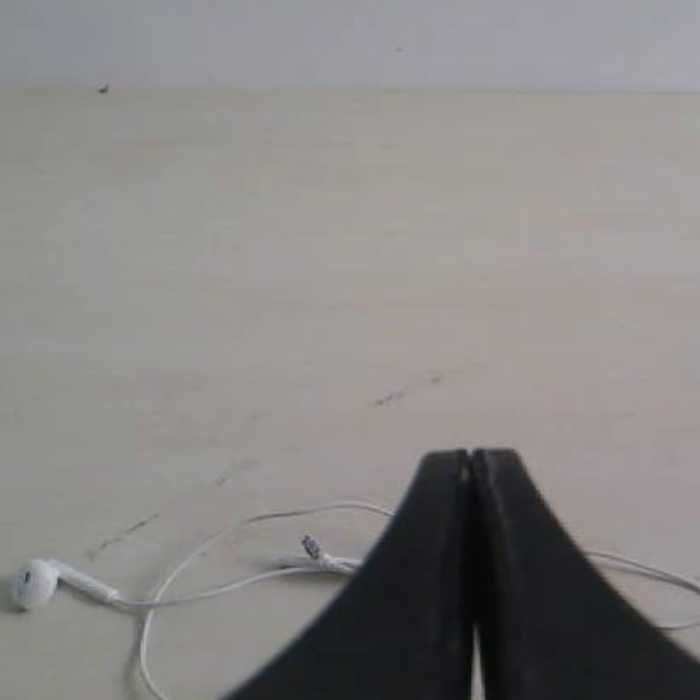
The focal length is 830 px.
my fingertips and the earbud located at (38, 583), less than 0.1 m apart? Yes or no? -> no
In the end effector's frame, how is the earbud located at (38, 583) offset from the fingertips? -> 0.149 m left, then 0.128 m down, then 0.138 m forward
